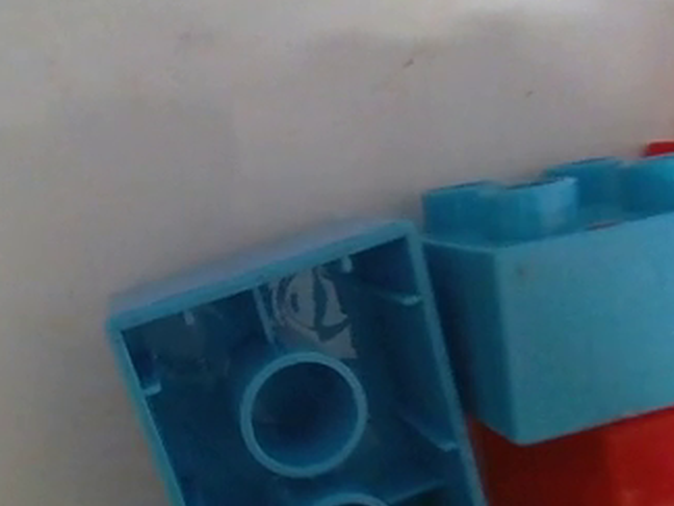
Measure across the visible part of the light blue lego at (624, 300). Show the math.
Actual size ≈ 2.7 cm
Endpoints: (598, 161), (645, 411)
Size in the image = √((645 - 598)² + (411 - 161)²) = 254 px
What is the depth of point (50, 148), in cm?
9.3
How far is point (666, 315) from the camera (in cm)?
7.8
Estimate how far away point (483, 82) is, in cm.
10.2
